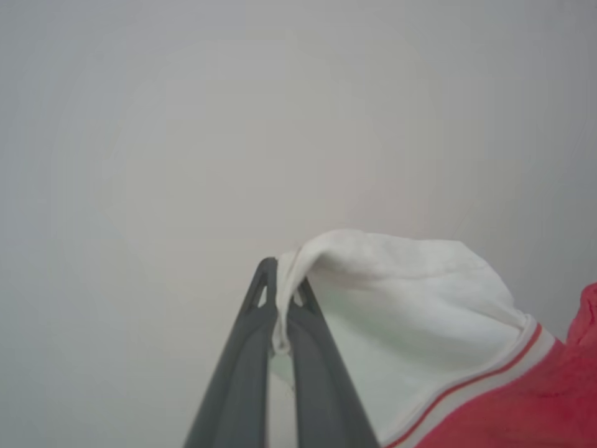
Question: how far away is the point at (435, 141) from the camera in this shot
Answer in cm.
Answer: approx. 36.5 cm

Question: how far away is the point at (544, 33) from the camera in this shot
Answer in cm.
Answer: approx. 36.7 cm

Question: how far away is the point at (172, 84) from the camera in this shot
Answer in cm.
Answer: approx. 28.8 cm

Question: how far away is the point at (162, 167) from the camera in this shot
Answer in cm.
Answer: approx. 28.6 cm

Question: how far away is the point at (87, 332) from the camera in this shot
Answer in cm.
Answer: approx. 31.3 cm

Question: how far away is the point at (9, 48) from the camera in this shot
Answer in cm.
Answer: approx. 27.8 cm

